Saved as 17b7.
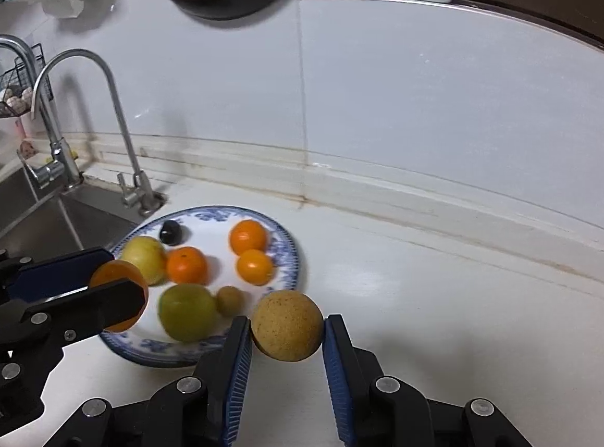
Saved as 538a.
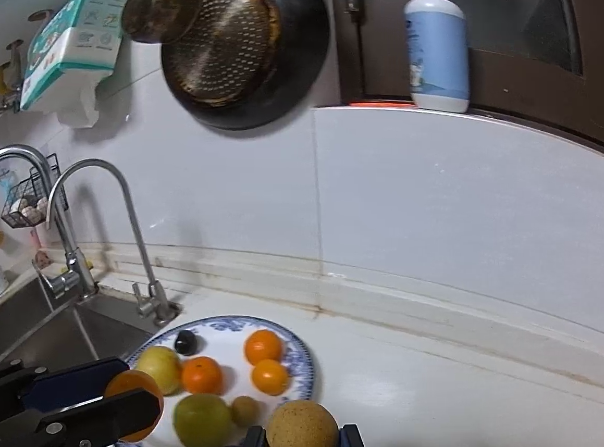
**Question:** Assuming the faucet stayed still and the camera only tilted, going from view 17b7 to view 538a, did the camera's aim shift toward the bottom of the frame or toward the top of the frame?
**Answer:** Toward the top of the frame

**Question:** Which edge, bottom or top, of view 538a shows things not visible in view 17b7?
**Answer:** Top

